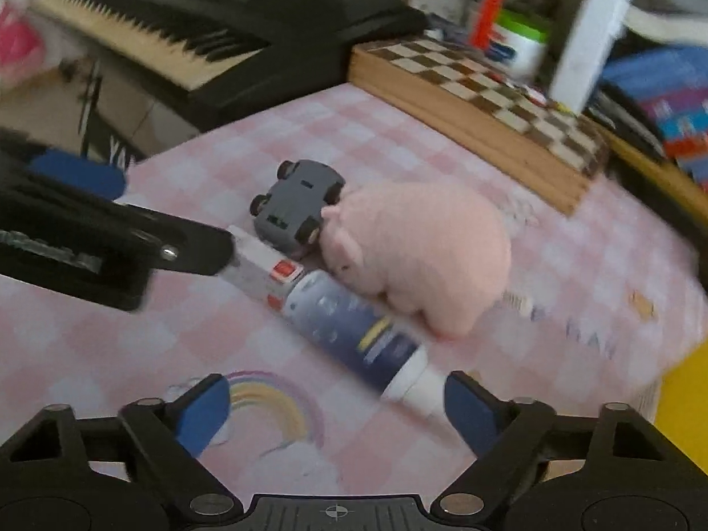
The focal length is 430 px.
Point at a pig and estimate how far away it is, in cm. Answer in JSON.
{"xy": [427, 246], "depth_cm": 21.7}
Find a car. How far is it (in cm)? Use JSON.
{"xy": [287, 213], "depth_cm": 24.6}
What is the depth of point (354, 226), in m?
0.229
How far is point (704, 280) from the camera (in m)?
0.330
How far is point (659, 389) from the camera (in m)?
0.189
